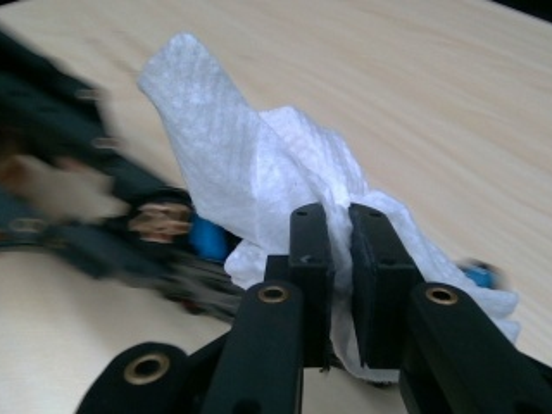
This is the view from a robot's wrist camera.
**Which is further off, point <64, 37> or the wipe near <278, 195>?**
point <64, 37>

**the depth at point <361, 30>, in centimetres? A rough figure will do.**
34 centimetres

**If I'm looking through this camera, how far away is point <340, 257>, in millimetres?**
95 millimetres

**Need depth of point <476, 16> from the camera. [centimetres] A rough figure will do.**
35 centimetres

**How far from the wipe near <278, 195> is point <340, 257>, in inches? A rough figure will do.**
1 inch

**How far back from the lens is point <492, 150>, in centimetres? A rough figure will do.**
24 centimetres

